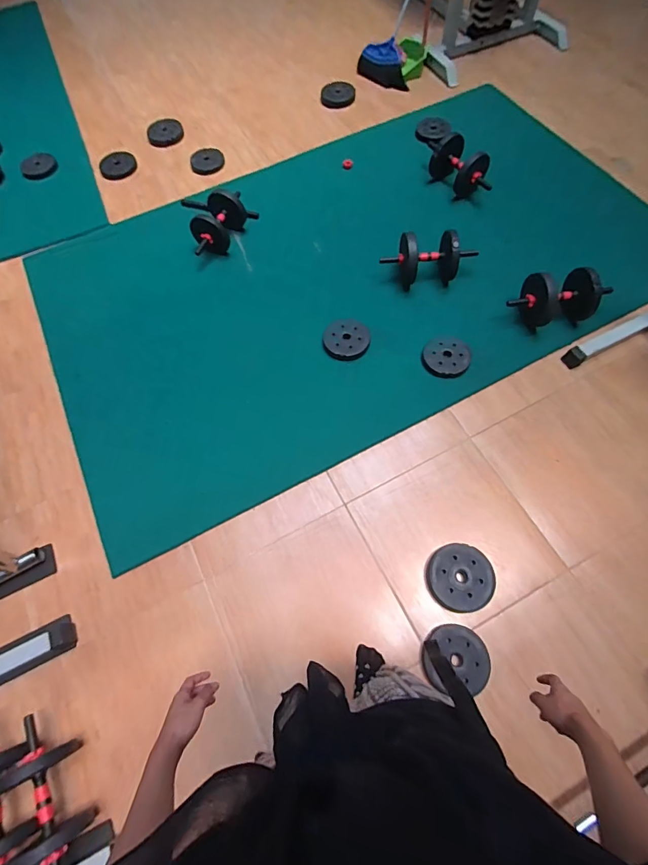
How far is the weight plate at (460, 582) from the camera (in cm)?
117.3
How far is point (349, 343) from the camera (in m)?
1.506
